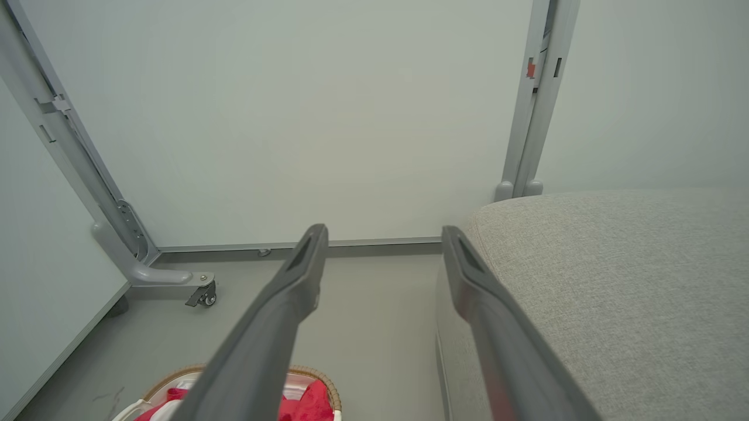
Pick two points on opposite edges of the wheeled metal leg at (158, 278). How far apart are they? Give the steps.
True size: about 26.3 cm
Edge pixels: (107, 253), (211, 304)
Size in the image = sqrt((211 - 107)^2 + (304 - 253)^2) = 116 px
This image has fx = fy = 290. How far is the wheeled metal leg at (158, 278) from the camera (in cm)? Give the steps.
Distance = focal length * true size / size in the image = 290 * 26.3 / 116 = 65.8 cm
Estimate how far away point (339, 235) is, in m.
0.782
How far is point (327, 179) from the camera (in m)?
0.692
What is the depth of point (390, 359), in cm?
57.4
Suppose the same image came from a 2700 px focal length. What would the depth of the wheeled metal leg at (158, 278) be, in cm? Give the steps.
Distance = focal length * true size / size in the image = 2700 * 26.3 / 116 = 612.2 cm
